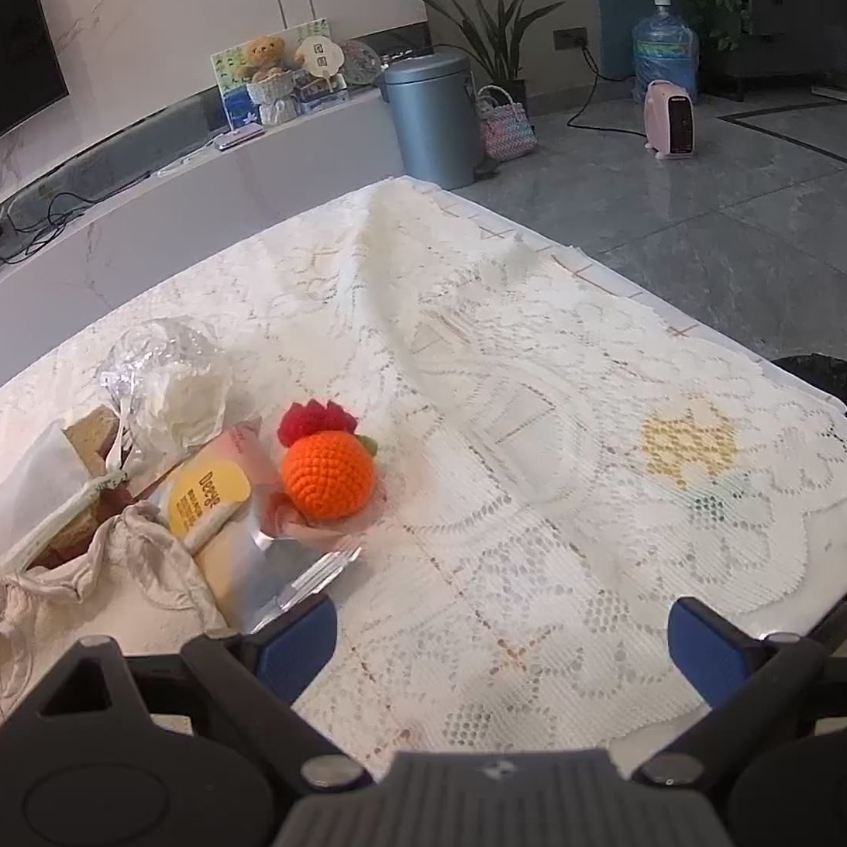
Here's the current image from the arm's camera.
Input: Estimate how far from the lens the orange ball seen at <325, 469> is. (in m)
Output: about 0.235 meters
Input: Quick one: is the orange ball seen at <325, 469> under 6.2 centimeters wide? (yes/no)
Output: yes
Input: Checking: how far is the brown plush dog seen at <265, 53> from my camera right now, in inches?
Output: about 50.4 inches
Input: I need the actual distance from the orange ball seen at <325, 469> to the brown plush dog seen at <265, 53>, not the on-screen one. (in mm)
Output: about 1717 millimeters
